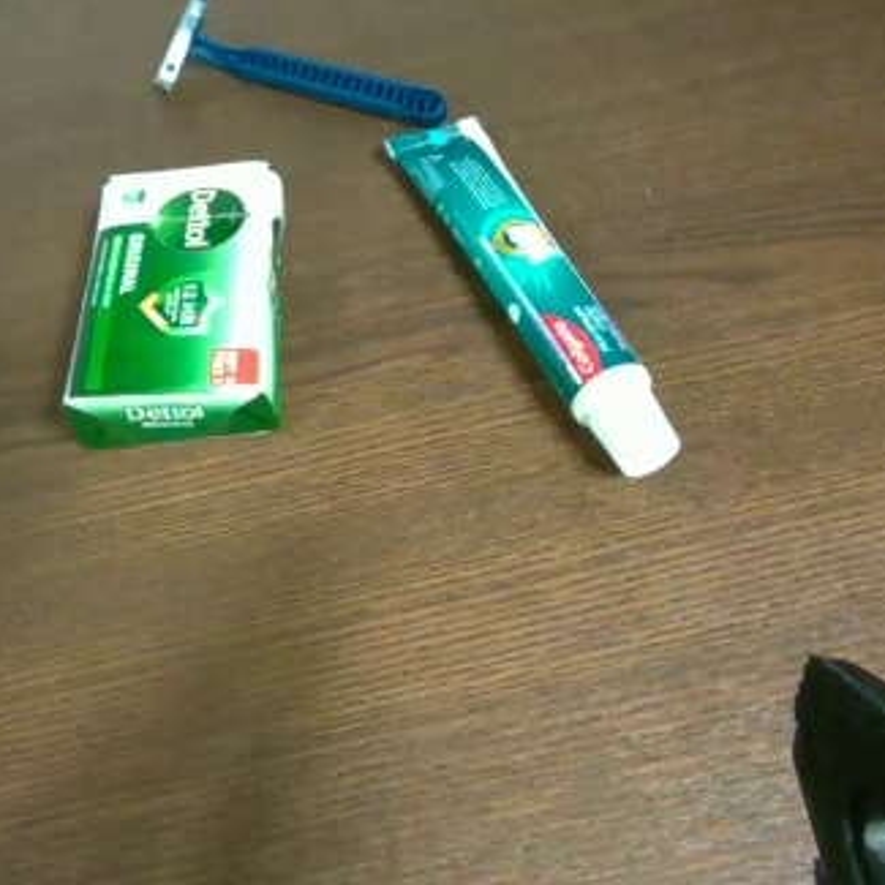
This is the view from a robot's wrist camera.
(1) Looking from the camera, should the label 'the green packet seen at (178, 322) is on the right of the toothpaste tube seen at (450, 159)' be rejected?
(1) no
(2) yes
Solution: (2) yes
(2) In a horizontally flipped copy of this image, which side of the toothpaste tube would the green packet seen at (178, 322) be on, left or right?
(1) right
(2) left
Solution: (1) right
